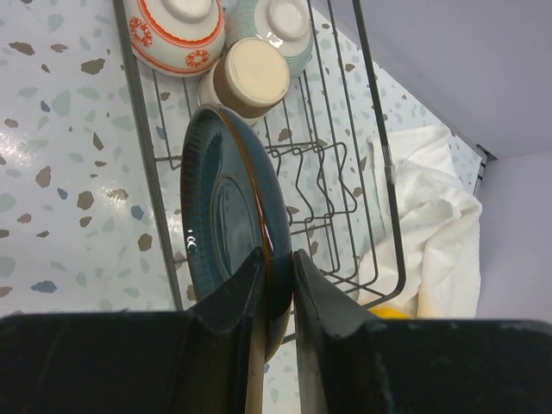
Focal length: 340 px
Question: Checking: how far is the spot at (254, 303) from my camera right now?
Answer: 8.5 centimetres

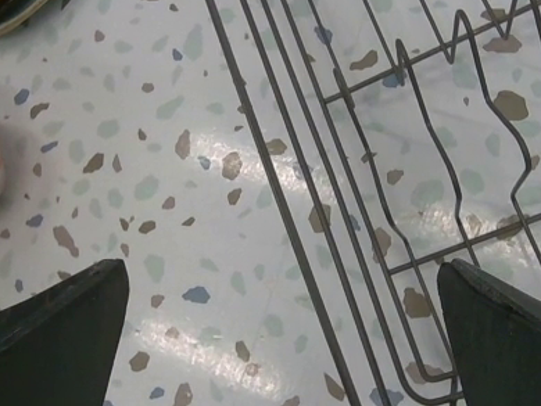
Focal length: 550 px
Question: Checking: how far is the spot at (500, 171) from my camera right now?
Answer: 30.8 centimetres

